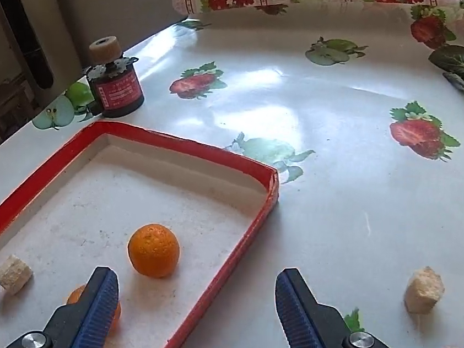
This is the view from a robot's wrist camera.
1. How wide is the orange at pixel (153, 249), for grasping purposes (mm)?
34
